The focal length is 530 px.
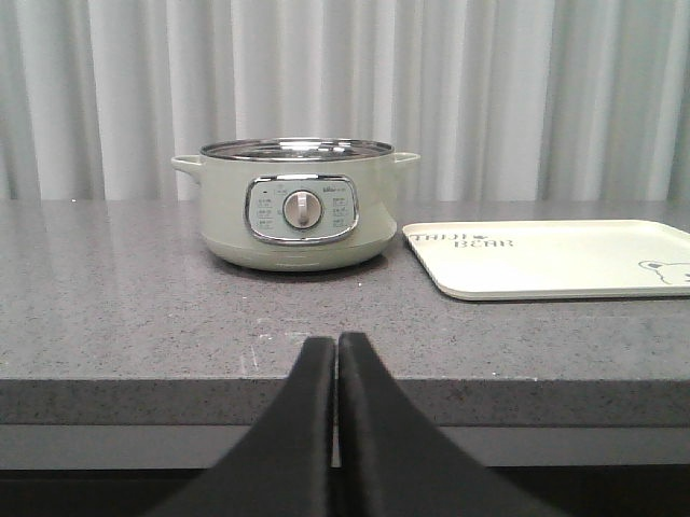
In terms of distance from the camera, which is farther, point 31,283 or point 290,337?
point 31,283

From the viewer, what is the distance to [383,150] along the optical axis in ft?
2.255

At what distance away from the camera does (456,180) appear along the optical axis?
3.330ft

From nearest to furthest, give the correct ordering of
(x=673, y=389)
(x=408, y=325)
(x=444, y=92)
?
1. (x=673, y=389)
2. (x=408, y=325)
3. (x=444, y=92)

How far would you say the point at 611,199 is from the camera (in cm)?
103.6

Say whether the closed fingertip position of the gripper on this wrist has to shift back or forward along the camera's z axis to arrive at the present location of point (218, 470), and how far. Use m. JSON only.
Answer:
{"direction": "back", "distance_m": 0.052}

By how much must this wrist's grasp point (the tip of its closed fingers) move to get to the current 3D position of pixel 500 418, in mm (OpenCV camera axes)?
(126, 107, 283)

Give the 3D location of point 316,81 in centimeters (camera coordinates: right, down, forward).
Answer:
(-2.9, -27.9, 96.3)

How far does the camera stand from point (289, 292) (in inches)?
22.03

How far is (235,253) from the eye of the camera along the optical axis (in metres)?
0.591

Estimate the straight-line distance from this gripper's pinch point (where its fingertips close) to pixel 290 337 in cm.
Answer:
34.6

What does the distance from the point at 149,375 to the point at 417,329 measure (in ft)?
0.741

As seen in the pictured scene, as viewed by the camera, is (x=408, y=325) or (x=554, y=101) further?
(x=554, y=101)

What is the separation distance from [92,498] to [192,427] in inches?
4.23

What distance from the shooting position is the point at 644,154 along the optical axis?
1007mm

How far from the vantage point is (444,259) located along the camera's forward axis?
25.46 inches

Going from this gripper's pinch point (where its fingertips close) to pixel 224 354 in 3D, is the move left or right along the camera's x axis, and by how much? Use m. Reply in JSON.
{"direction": "left", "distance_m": 0.087}

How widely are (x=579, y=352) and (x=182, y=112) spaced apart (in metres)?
0.799

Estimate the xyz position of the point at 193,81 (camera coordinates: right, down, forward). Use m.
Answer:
(-0.256, -0.285, 0.989)

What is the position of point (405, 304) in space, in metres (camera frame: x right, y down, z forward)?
(0.073, 0.068, 0.530)

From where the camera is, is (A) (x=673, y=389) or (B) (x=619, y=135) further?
(B) (x=619, y=135)

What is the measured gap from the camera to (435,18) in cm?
95.4

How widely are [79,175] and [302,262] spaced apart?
687mm

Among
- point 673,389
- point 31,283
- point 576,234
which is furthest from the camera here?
point 576,234

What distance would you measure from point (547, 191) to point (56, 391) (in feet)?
2.988

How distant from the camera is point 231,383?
1.311 feet

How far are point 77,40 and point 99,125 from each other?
6.54 inches
